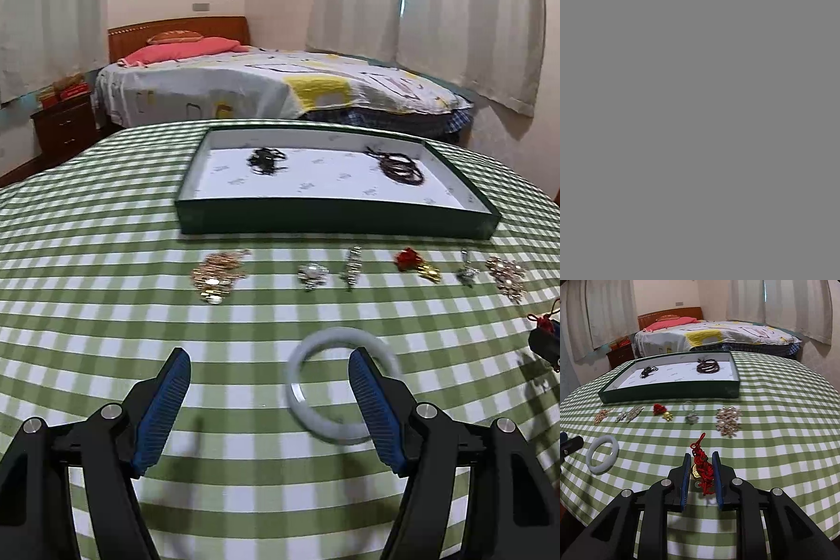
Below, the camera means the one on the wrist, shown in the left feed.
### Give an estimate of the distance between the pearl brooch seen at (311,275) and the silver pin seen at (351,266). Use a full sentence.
Measured point to point, the pearl brooch seen at (311,275) and the silver pin seen at (351,266) are 36 mm apart.

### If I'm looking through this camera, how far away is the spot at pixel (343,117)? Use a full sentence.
From the lens, the spot at pixel (343,117) is about 681 mm away.

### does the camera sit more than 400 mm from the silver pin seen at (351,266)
no

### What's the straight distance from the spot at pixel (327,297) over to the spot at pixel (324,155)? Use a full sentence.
The direct distance between the spot at pixel (327,297) and the spot at pixel (324,155) works out to 253 mm.

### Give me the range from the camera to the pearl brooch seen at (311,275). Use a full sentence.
The pearl brooch seen at (311,275) has a depth from the camera of 212 mm.

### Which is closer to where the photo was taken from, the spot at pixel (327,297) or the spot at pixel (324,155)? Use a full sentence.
In this photo, of the spot at pixel (327,297) and the spot at pixel (324,155), the one closer to the camera is the spot at pixel (327,297).

